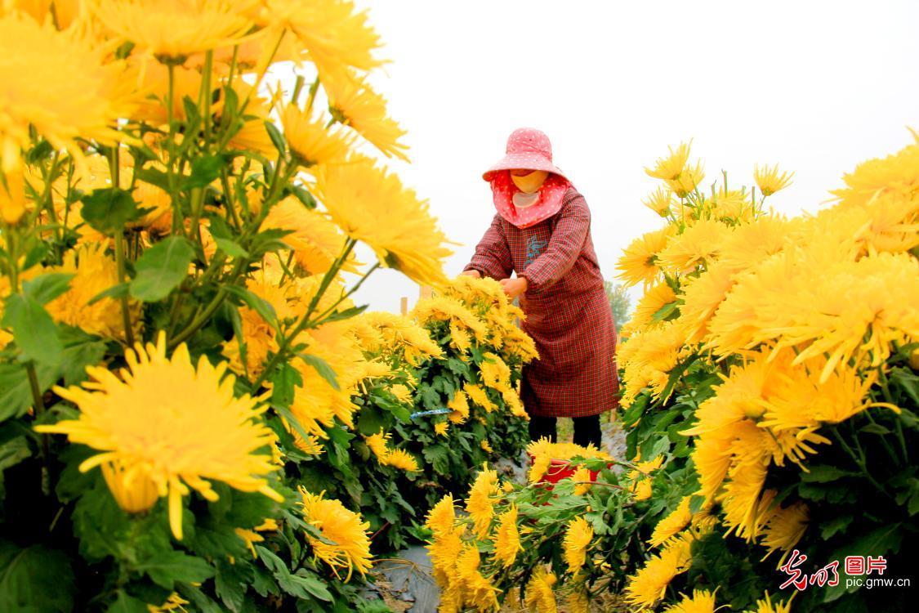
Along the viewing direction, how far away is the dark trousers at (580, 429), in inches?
155.9in.

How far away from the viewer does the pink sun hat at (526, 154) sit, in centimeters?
382.3cm.

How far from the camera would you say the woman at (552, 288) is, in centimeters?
385.7cm.

